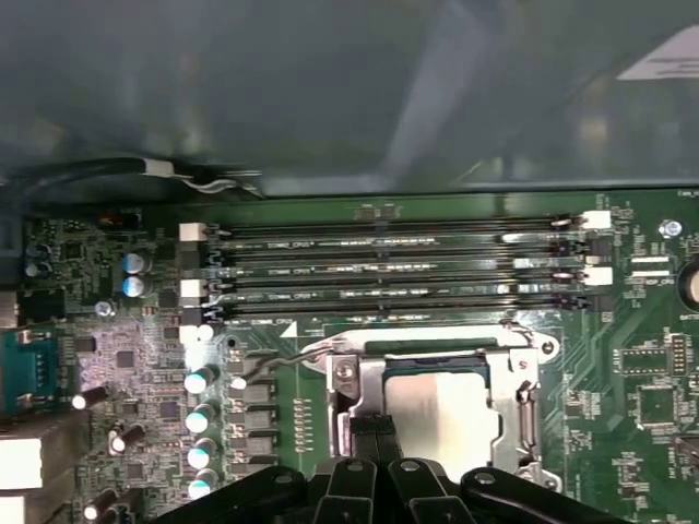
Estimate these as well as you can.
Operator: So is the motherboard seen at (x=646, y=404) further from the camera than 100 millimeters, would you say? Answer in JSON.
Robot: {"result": true}
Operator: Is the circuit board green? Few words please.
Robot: Yes, it's green.
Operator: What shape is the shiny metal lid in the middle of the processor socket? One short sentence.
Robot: It's roughly rectangular.
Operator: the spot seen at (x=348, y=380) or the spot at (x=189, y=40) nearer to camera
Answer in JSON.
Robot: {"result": "spot at (x=189, y=40)"}
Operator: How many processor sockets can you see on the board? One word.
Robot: One
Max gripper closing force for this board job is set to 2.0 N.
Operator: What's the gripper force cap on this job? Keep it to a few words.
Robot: 2.0 N
